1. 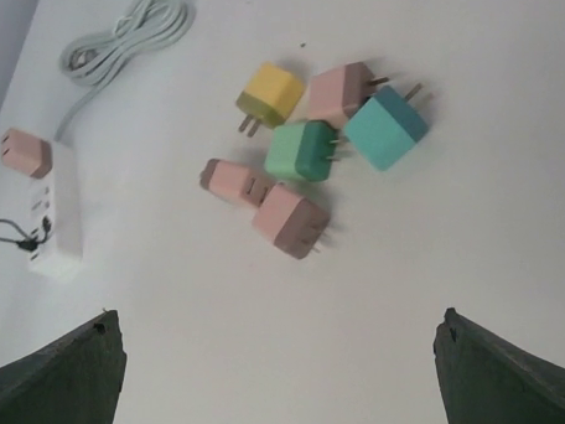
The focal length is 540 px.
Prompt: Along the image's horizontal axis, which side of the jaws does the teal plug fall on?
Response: right

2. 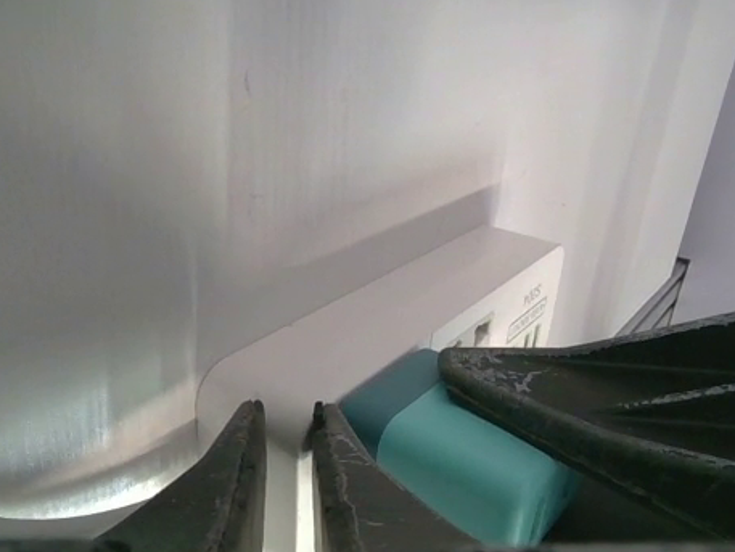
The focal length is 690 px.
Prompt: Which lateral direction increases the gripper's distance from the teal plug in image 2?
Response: left

